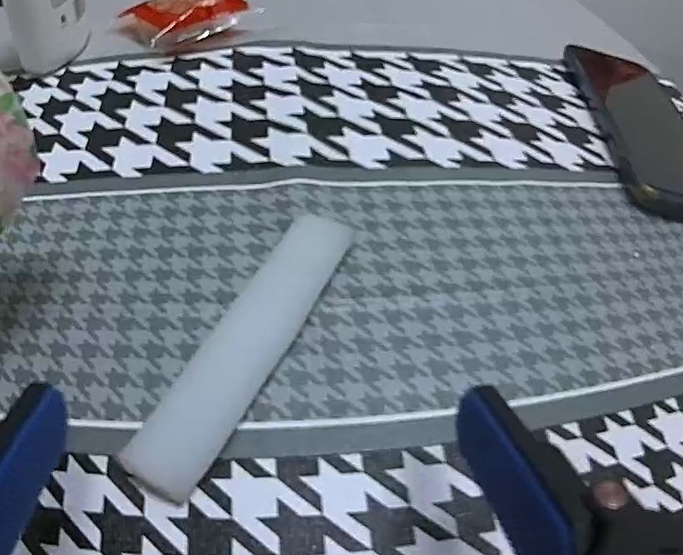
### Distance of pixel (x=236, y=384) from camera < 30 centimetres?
yes

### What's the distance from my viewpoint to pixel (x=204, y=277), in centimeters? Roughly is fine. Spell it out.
eighteen centimetres

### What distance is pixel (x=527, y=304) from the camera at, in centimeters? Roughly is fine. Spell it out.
eighteen centimetres

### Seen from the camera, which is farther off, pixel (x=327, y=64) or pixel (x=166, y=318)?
pixel (x=327, y=64)

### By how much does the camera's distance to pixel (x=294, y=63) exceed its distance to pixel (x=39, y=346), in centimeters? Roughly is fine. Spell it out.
thirteen centimetres

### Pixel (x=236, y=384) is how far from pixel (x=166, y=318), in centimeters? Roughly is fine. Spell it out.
four centimetres

